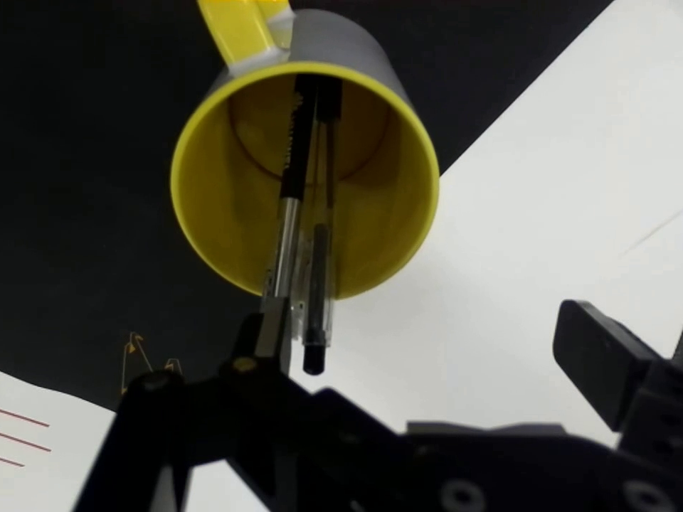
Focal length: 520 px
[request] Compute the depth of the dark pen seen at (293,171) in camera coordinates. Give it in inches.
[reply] Its depth is about 7.2in.
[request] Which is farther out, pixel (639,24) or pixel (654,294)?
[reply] Pixel (654,294) is more distant.
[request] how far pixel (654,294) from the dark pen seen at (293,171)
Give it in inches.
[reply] About 10.2in, straight-line.
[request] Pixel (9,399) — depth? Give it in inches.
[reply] 14.5in.
